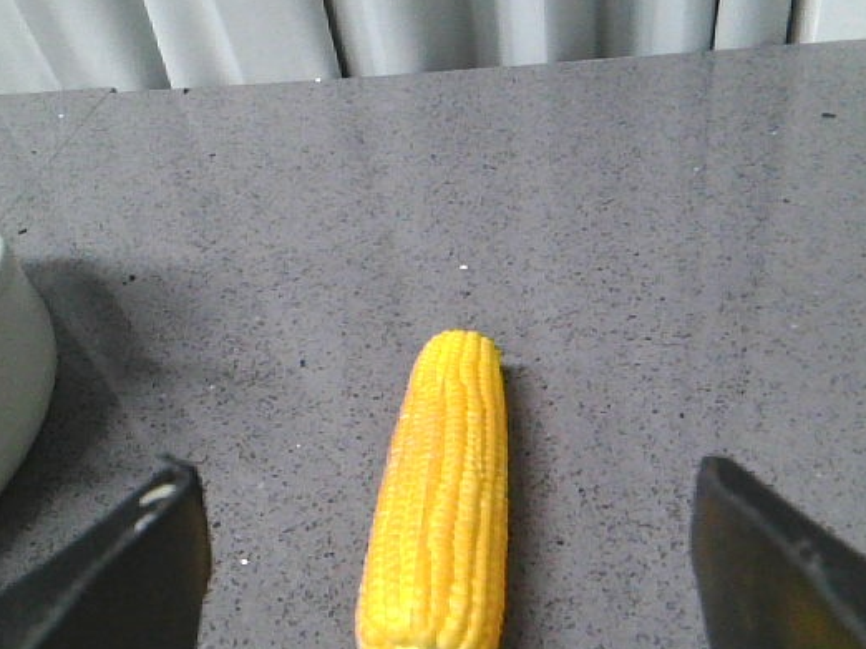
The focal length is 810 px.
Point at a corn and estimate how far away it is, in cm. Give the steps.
Pixel: (435, 565)
Edges: (379, 501), (507, 523)
Size in pixels = sqrt((507 - 379)^2 + (523 - 501)^2) = 130 px
Real size ≈ 4.9 cm
Depth = focal length * real size / size in pixels = 810 * 4.9 / 130 = 30.5 cm
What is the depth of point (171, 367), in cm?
44.1
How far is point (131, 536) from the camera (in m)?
0.085
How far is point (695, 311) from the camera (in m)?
0.422
